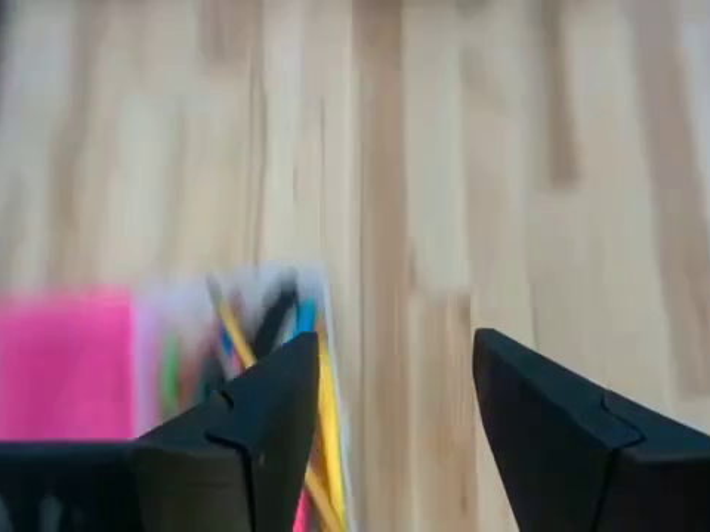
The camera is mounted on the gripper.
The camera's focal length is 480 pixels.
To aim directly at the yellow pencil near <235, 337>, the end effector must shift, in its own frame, down.
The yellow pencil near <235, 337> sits 24.6 cm from the gripper's fingertips.
